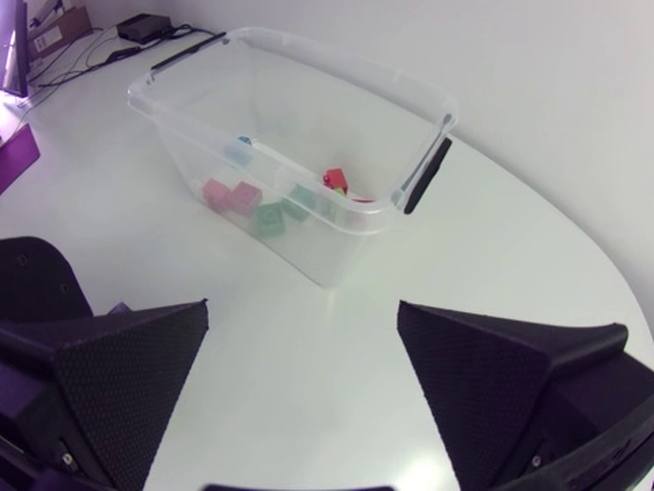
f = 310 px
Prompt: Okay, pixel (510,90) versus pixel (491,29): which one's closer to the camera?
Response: Pixel (491,29)

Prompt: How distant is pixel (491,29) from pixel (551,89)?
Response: About 12.7 cm

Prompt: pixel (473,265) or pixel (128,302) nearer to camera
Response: Pixel (128,302)

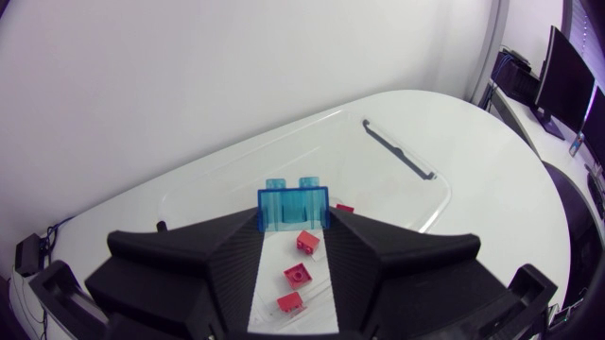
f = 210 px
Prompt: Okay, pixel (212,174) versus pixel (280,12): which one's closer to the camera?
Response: Pixel (212,174)

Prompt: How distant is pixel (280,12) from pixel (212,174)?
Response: About 34.0 cm

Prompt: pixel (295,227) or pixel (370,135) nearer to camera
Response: Pixel (295,227)

